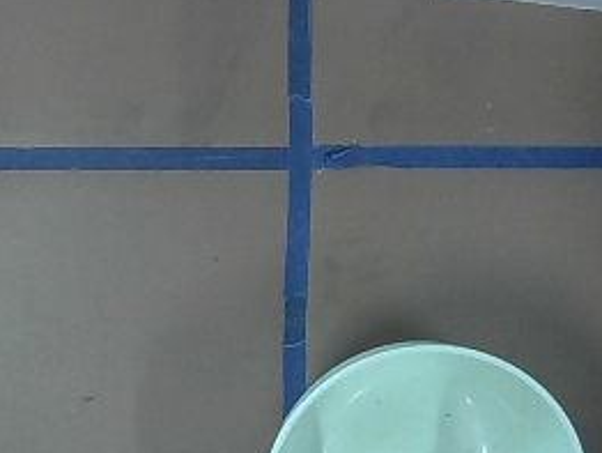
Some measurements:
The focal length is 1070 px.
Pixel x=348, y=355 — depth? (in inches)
Relative to the camera, pixel x=348, y=355 sits at a depth of 19.1 inches.
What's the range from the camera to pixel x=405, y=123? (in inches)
The camera sees pixel x=405, y=123 at a depth of 18.4 inches.
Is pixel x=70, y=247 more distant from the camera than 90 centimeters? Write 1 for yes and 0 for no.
0
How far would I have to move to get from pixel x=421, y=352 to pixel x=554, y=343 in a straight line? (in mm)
Taking depth into account, pixel x=421, y=352 and pixel x=554, y=343 are 67 millimeters apart.
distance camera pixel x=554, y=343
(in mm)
Looking through the camera, pixel x=554, y=343 is about 493 millimeters away.
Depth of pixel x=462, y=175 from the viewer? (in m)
Pixel x=462, y=175 has a depth from the camera of 0.475 meters.
